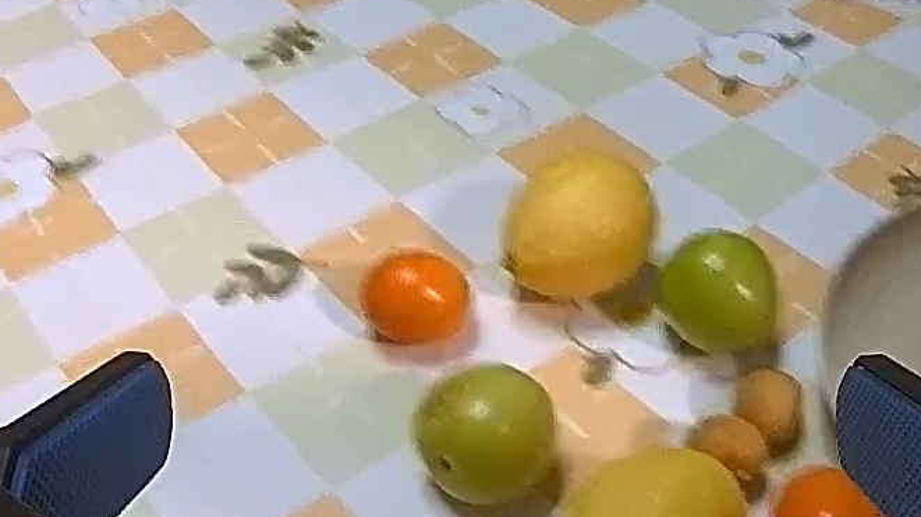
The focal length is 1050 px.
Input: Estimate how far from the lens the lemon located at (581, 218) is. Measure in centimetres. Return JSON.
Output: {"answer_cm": 38.6}
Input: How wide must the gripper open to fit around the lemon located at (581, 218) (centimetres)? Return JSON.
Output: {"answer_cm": 5.6}
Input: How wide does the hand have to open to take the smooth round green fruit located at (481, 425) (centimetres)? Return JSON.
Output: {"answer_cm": 4.5}
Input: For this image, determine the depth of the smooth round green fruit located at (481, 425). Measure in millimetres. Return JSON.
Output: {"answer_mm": 319}
